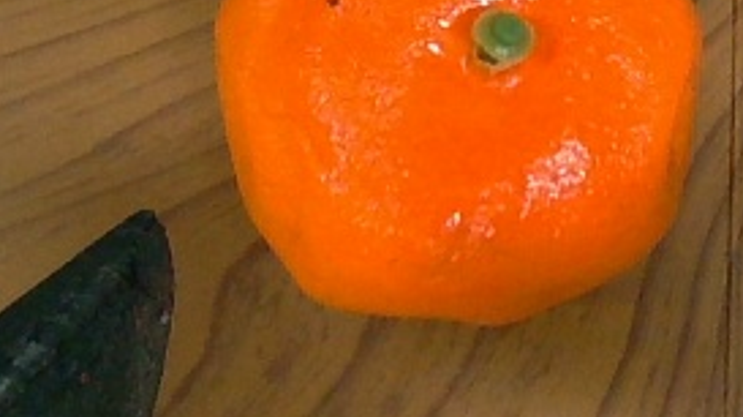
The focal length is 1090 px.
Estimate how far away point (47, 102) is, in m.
0.186
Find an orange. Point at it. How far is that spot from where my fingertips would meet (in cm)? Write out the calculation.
Where the fingertips would meet: pixel (625, 257), depth ≈ 10.2 cm
Orange: pixel (458, 85), depth ≈ 14.1 cm
Ahead = object depth − fingertip depth = 14.1 − 10.2 = 3.9 cm
Right of the fingertips ≈ -1.8 cm
Down from the fingertips ≈ -1.5 cm
Total distance = √(ahead² + right² + down²) = √(3.9² + (-1.8)² + (-1.5)²) = 4.5 cm
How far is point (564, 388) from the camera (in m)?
0.192
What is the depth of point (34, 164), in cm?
18.3
